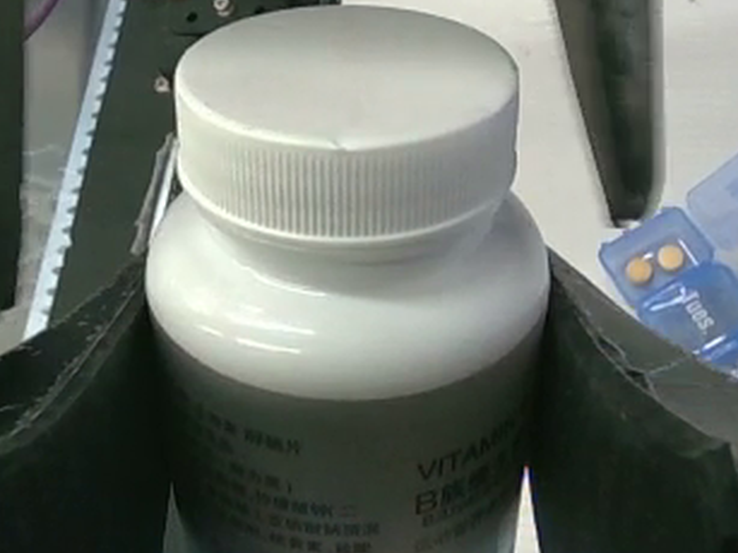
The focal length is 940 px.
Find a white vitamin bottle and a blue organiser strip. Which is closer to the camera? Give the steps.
White vitamin bottle: pixel (342, 369), depth ≈ 9.5 cm
Blue organiser strip: pixel (722, 284), depth ≈ 35.4 cm
Comparison: 9.5 < 35.4
Closer to the camera: white vitamin bottle
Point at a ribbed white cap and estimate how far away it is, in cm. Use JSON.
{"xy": [349, 123], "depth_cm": 9.2}
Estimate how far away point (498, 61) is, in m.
0.105
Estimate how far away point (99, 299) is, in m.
0.118
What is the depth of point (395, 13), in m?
0.116
